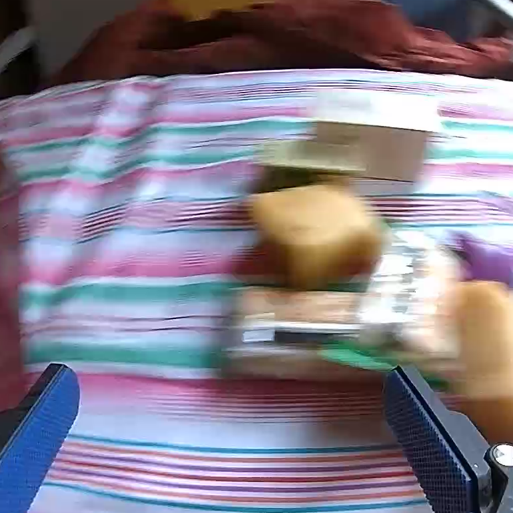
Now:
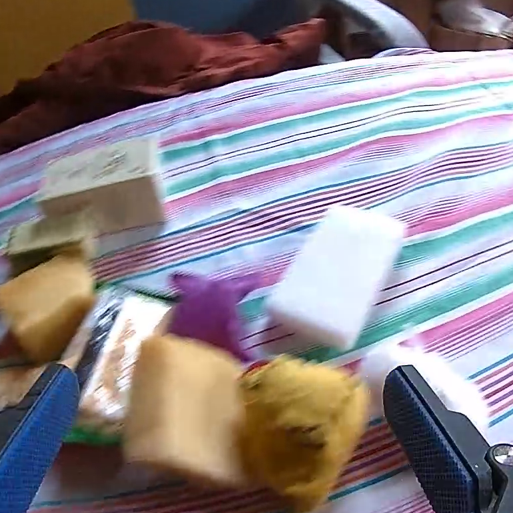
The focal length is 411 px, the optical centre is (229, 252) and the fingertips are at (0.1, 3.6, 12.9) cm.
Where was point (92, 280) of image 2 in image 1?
[364, 216]
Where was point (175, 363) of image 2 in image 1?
[511, 310]
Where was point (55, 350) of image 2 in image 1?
[330, 277]
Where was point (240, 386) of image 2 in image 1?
out of view
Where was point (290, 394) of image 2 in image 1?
out of view
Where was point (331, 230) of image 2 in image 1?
out of view
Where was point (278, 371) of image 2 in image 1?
out of view
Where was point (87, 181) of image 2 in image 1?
[366, 117]
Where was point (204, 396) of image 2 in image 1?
out of view
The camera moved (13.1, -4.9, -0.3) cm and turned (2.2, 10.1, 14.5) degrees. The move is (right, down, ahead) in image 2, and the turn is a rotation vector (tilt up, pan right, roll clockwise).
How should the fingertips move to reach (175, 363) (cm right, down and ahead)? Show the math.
Match in image 1: (511, 310)
Lens distortion: too large to triangulate
Depth by eye ≈ 18.3 cm
Right of the camera ≈ -2.5 cm
Down from the camera ≈ 5.1 cm
Offset = (right, down, depth) - fingertips = (-2.5, 5.1, 18.3) - (0.1, 3.6, 12.9) = (-2.6, 1.5, 5.4) cm
Between the fingers? no
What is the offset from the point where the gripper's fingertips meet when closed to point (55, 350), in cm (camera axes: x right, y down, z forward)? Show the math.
Match in image 1: (330, 277)
Lens distortion: too large to triangulate
Depth by eye ≈ 24.6 cm
Right of the camera ≈ -11.4 cm
Down from the camera ≈ 6.4 cm
Offset = (right, down, depth) - fingertips = (-11.4, 6.4, 24.6) - (0.1, 3.6, 12.9) = (-11.5, 2.8, 11.7) cm
Between the fingers? no
